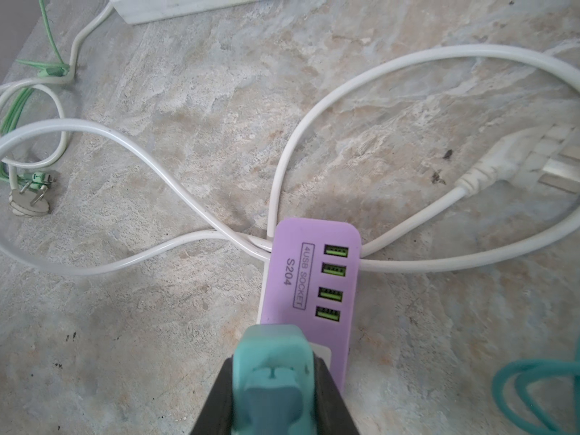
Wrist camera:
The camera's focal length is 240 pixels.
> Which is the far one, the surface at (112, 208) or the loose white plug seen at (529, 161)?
The surface at (112, 208).
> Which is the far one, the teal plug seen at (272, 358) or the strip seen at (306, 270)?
The strip.
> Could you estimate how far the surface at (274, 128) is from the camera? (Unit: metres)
0.218 metres.
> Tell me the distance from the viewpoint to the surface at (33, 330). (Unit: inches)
8.6 inches.
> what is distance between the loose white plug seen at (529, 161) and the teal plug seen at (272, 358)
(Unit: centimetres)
16.4 centimetres.
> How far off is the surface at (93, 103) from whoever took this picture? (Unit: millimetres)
290 millimetres.
